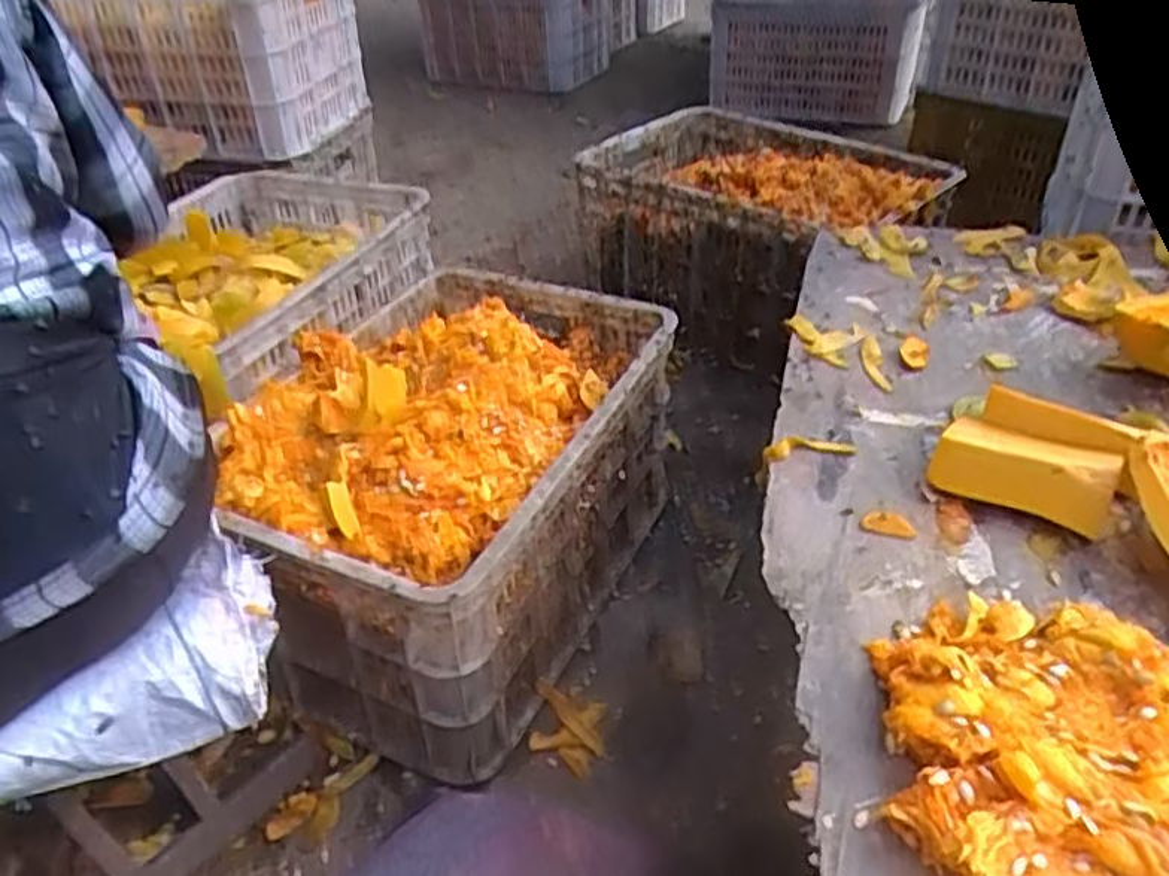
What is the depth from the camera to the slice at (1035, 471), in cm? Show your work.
Edges: (942, 430), (1120, 487)
Real size across the line of sight ≈ 13.3 cm
Size in the image = √((1120 - 942)² + (487 - 430)²) = 187 px
Focal length ≈ 920 px
Distance = focal length × real size / size in the image = 920 × 13.3 / 187 = 65.4 cm
